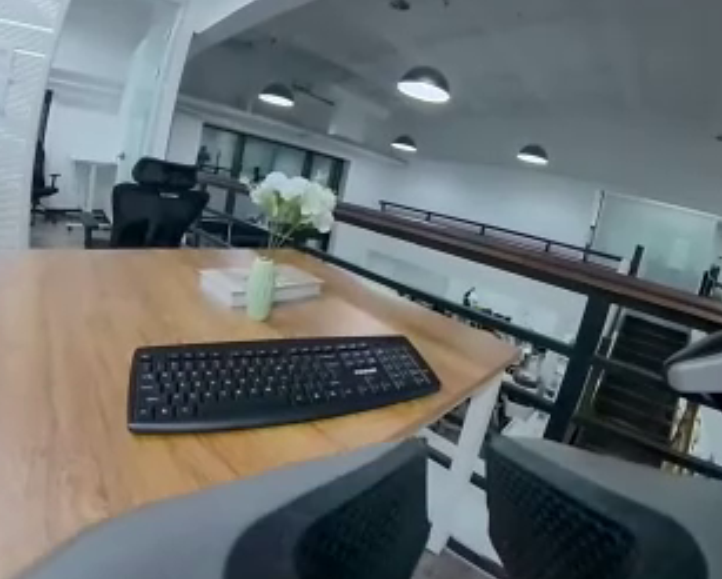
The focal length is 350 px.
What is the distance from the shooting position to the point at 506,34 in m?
3.070

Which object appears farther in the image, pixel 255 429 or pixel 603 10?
pixel 603 10

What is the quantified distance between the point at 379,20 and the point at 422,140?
2.355 metres

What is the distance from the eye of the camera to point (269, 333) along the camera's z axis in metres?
0.714

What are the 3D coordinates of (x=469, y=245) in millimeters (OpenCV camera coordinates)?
(318, -130, 1011)

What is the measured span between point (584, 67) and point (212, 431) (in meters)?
4.658

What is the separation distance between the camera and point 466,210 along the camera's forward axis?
5.883 m

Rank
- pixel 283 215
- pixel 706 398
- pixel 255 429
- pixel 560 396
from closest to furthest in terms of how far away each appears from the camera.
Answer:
pixel 706 398
pixel 255 429
pixel 283 215
pixel 560 396

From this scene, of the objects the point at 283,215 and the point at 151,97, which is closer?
the point at 283,215

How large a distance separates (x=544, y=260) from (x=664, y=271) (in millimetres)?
5584

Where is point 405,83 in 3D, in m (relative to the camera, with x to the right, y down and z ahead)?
(0.346, -1.939, 3.026)

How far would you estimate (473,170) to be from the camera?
5.632 metres

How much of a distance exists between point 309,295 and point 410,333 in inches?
11.68

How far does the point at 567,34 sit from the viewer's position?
2.659m

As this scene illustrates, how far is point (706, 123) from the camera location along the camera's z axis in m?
2.878

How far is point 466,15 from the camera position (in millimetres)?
2995

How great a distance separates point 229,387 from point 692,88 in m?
4.871

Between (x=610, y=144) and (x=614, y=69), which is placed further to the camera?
(x=610, y=144)

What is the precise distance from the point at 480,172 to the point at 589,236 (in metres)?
2.160

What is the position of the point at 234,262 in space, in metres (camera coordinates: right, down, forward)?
(-0.400, -0.081, 1.130)

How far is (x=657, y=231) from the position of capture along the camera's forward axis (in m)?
4.387

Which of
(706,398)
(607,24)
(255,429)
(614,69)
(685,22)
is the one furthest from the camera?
(614,69)

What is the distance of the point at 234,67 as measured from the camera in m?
4.951
